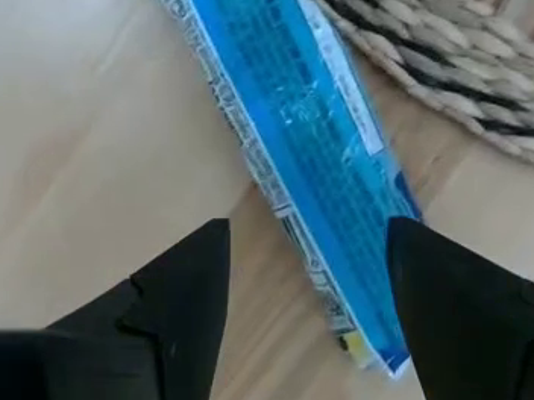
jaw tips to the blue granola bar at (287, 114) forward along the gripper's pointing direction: 2.4 cm.
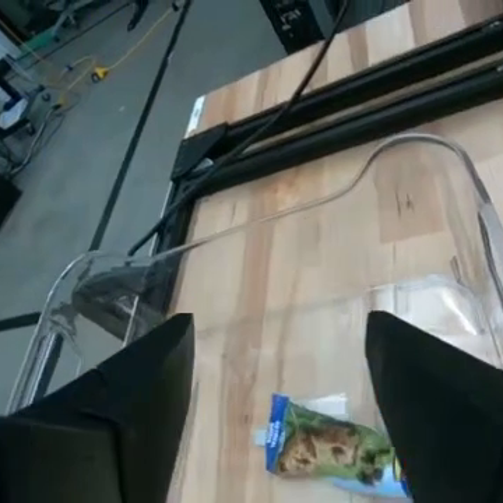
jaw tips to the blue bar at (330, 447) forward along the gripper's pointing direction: 9.3 cm.
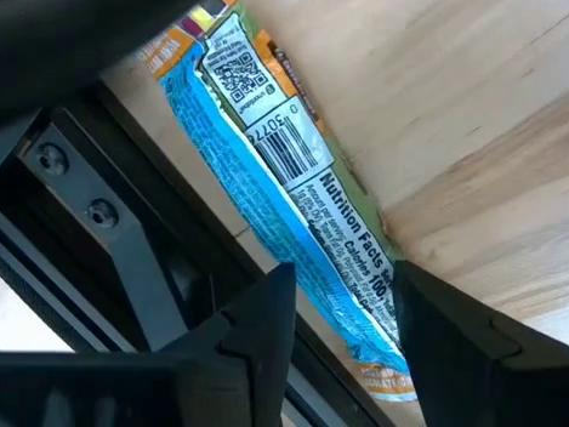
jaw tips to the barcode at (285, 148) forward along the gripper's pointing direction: 1.1 cm.
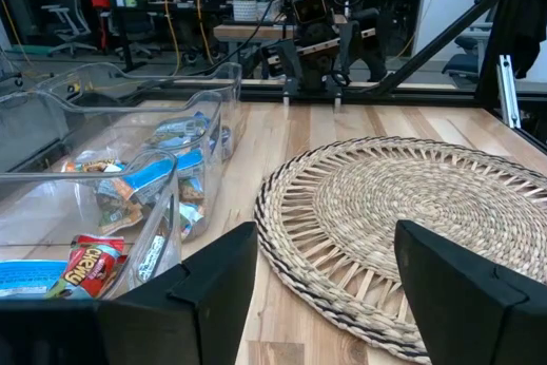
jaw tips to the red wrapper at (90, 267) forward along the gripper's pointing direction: 9.4 cm.
